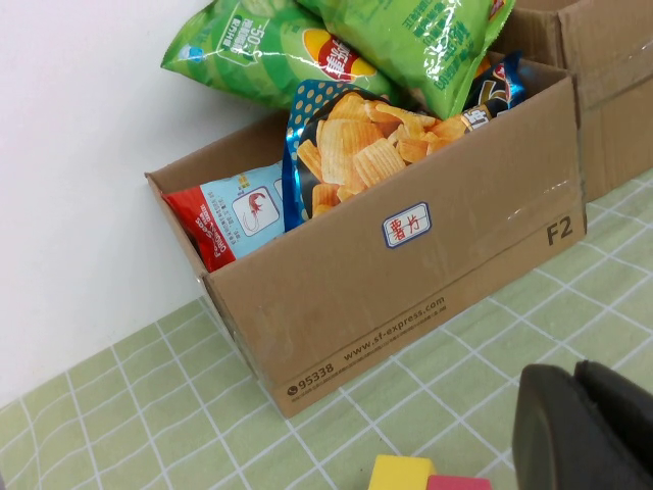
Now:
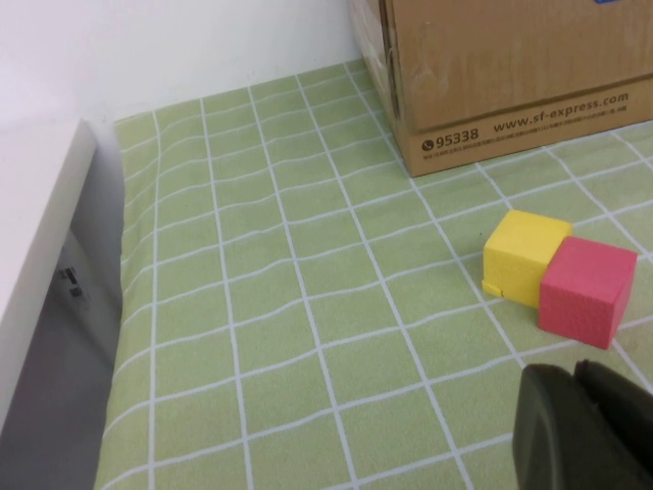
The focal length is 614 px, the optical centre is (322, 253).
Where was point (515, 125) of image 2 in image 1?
[361, 349]
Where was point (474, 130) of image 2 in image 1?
[329, 365]
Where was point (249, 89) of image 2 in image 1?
[113, 348]
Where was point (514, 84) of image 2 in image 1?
[348, 323]
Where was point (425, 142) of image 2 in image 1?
[289, 389]
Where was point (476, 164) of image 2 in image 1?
[340, 389]
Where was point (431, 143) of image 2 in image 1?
[294, 388]
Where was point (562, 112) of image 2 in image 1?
[396, 328]
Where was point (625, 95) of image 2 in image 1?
[441, 298]
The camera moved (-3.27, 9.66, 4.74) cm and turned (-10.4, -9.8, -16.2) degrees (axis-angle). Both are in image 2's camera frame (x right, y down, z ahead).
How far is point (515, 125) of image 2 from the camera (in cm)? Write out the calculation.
In image 1: (361, 349)
Lens distortion: small
Without the rotation = (361, 349) rotated by (10.4, 9.8, 16.2) degrees = (453, 261)
Shift in y = 261 − 125 = 136 px
Pixels from centre = 261 − 253 = 8 px
Depth = (focal length × move down − pixels from centre × move ahead) ÷ shift = (614 × 9.66 − 8 × 4.74) ÷ 136 = (5931.24 − 37.92) ÷ 136 = 5893.32 ÷ 136 = 43.3 cm
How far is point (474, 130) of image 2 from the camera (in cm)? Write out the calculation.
In image 1: (329, 365)
Lens distortion: small
Without the rotation = (329, 365) rotated by (10.4, 9.8, 16.2) degrees = (417, 267)
Shift in y = 267 − 130 = 137 px
Pixels from centre = 267 − 253 = 14 px
Depth = (focal length × move down − pixels from centre × move ahead) ÷ shift = (614 × 9.66 − 14 × 4.74) ÷ 137 = (5931.24 − 66.36) ÷ 137 = 5864.88 ÷ 137 = 42.8 cm
